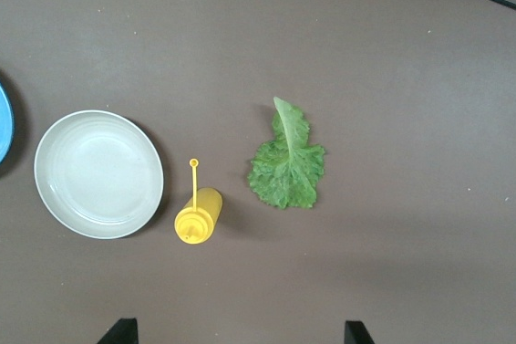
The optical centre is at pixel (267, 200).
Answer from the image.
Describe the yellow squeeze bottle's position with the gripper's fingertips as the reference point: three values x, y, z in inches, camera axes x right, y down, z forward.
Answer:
(-2.9, -1.3, 10.1)
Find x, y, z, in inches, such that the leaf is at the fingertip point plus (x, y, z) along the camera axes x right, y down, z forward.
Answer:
(1.5, -3.8, 14.9)
